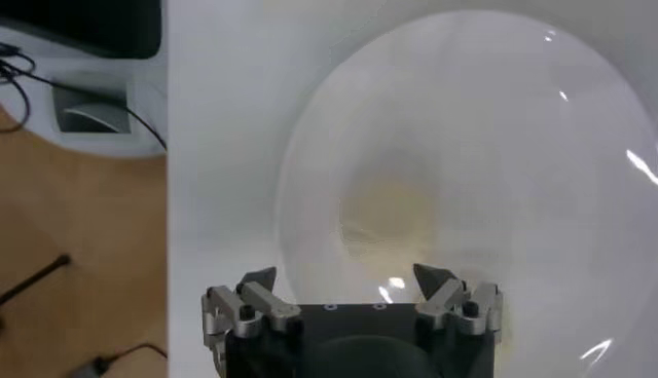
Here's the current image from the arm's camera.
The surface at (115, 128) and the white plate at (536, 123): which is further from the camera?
surface at (115, 128)
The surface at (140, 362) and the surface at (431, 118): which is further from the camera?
surface at (140, 362)
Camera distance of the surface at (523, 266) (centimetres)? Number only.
28.9
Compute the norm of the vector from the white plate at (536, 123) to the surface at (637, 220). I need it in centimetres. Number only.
11.6
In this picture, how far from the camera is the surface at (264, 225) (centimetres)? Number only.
28.7
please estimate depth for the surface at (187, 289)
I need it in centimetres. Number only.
28.9
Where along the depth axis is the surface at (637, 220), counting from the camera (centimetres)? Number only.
27.8
